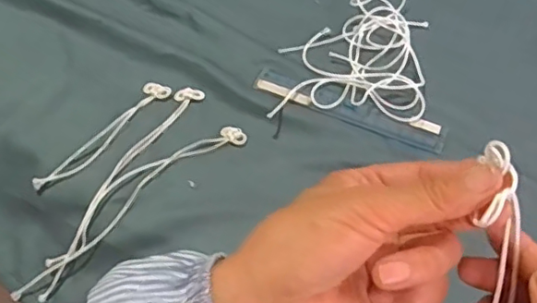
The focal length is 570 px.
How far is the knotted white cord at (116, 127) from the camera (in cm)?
43.4
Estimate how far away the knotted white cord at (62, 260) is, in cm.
40.8
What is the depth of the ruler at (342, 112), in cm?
45.7
